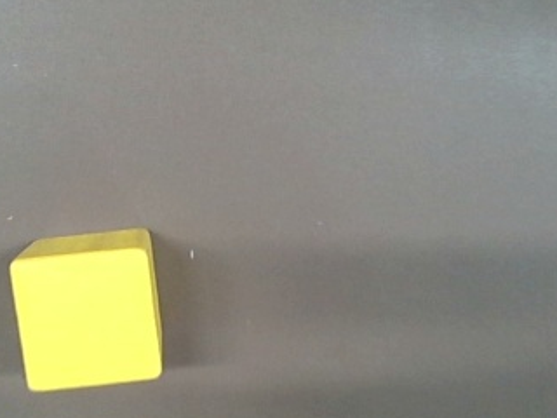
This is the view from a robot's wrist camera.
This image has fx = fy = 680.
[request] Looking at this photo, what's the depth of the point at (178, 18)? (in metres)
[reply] 0.27 meters
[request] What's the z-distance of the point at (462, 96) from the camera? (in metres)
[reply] 0.30 meters
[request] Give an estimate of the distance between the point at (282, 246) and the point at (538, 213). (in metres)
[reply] 0.11 meters
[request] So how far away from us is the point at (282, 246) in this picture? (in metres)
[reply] 0.29 meters
